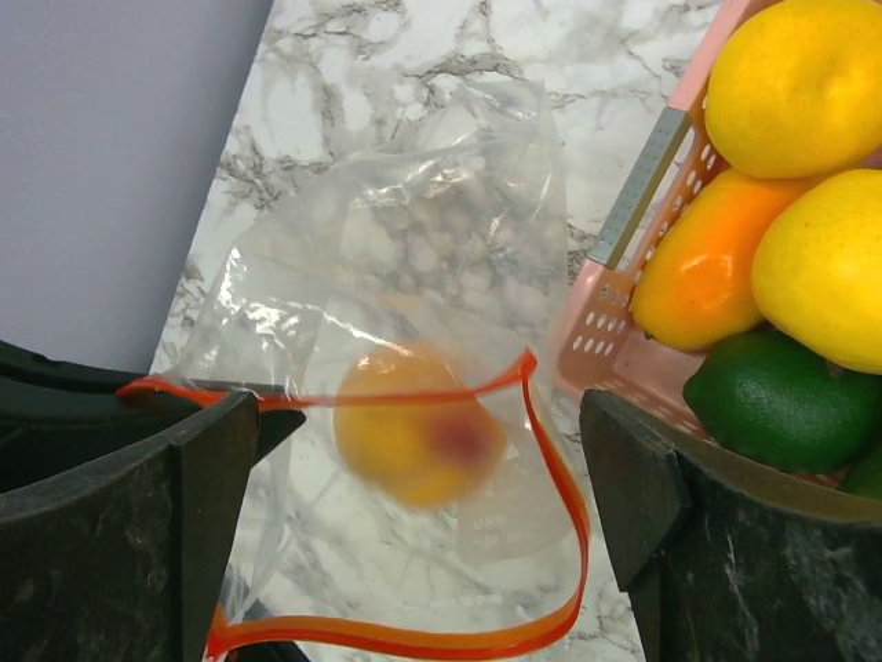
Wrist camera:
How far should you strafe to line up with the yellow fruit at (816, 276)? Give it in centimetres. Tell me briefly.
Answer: Maybe 15 cm to the right.
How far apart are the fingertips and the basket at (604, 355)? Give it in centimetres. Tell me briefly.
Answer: Estimated at 19 cm.
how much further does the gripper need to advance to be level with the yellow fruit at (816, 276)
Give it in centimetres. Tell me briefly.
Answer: Looks like 6 cm.
